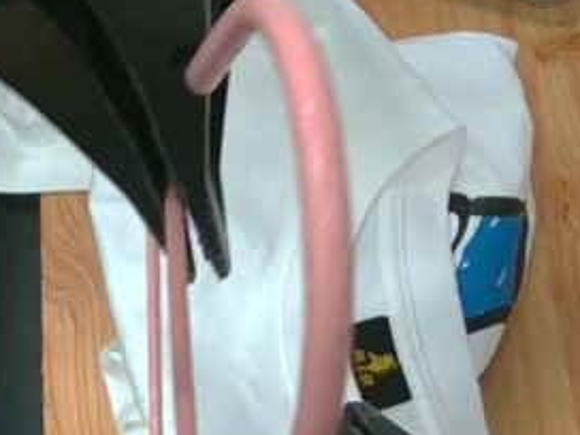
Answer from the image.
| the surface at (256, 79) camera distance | 433 millimetres |
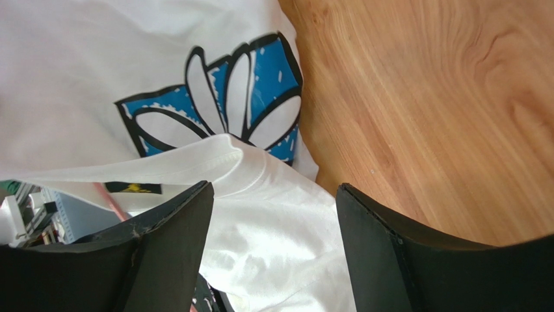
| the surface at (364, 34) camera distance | 230 millimetres |
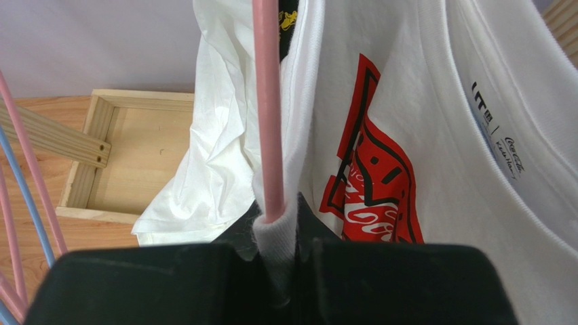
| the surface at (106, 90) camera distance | 548 millimetres |
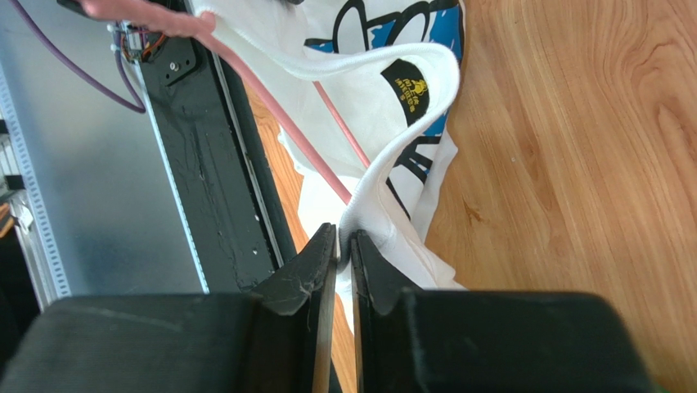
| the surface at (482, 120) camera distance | 316 millimetres |
